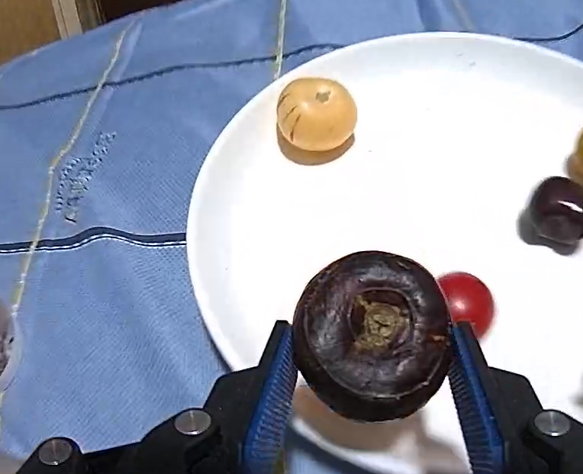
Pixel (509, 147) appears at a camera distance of 23.7 cm.
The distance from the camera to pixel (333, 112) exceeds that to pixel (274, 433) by 13.9 cm.
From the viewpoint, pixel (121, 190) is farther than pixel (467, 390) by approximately 18.4 cm.
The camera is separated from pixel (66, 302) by 23.3 cm.
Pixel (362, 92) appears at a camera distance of 26.6 cm.
